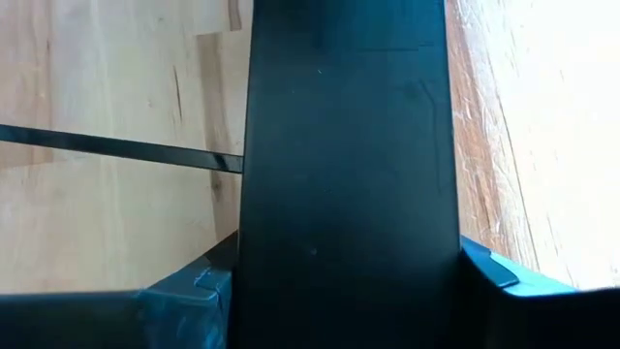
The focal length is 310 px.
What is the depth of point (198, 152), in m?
0.128
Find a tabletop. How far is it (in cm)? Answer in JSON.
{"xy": [108, 88], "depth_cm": 13.0}
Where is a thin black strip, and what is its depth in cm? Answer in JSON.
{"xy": [117, 148], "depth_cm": 12.8}
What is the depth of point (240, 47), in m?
0.133
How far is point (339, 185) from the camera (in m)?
0.070
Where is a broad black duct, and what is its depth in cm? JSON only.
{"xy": [349, 165], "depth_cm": 7.1}
